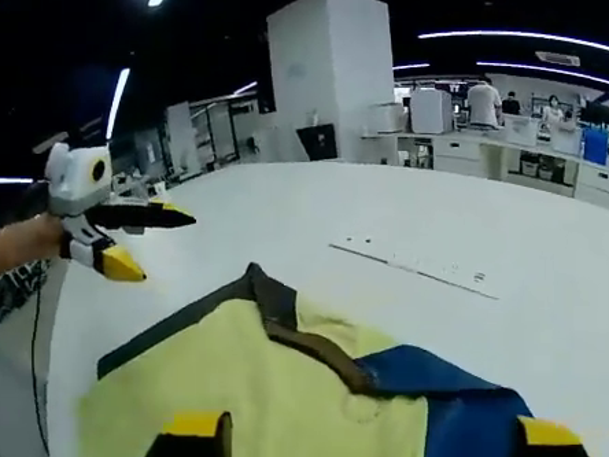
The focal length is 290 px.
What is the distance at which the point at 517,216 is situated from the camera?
484mm

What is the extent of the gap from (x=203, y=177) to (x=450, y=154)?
1.784 meters

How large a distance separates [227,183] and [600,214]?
54.92 inches

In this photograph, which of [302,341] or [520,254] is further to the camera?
[520,254]

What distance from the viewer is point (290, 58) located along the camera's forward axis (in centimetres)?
282.2

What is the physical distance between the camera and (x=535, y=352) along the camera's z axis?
19.5cm

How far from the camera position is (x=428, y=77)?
520.2 cm

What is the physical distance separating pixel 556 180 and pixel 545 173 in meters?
0.205

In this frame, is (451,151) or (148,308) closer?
(148,308)

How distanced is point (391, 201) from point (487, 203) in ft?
0.745

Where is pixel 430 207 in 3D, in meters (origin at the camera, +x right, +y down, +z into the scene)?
(0.266, -0.051, 0.581)

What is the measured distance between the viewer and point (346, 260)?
436 mm

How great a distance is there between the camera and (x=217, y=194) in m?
1.122

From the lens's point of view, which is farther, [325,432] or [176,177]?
[176,177]

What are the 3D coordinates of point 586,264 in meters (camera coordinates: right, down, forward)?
(0.439, 0.032, 0.292)

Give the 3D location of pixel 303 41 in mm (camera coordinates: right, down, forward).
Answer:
(-120, -1985, 2601)

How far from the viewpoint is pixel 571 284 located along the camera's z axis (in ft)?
0.862

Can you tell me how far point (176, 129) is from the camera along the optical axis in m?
5.603

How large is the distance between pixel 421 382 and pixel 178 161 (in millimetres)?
6490

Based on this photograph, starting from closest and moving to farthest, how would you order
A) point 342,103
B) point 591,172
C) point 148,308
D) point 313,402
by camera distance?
point 313,402, point 148,308, point 591,172, point 342,103

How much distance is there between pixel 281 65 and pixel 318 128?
1.091 m

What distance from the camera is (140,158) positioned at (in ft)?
17.341

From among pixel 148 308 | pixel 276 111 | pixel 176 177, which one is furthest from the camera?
pixel 176 177
